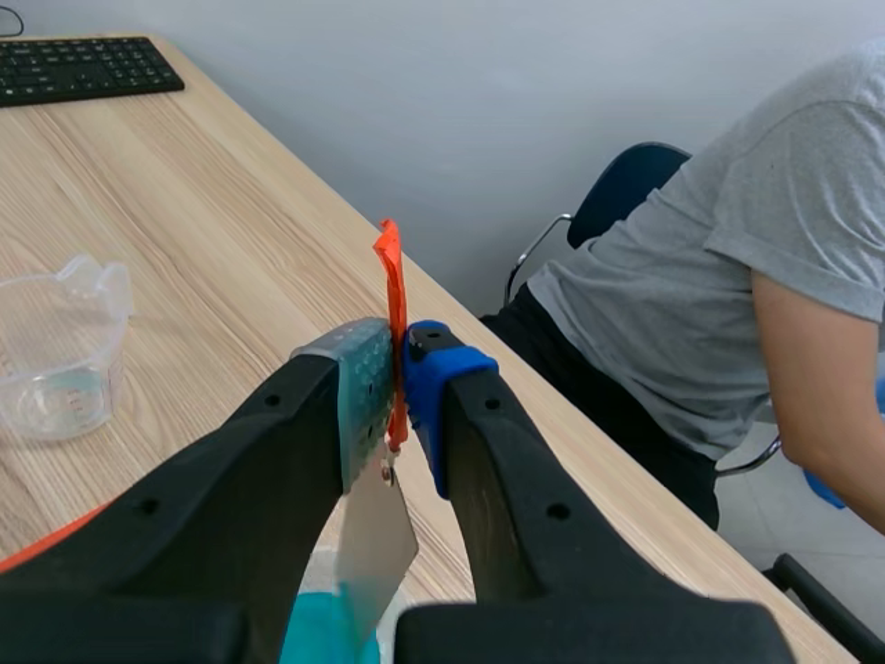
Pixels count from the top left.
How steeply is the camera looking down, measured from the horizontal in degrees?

46

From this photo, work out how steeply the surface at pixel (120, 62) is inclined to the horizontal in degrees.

5

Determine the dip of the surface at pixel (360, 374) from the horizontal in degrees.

69

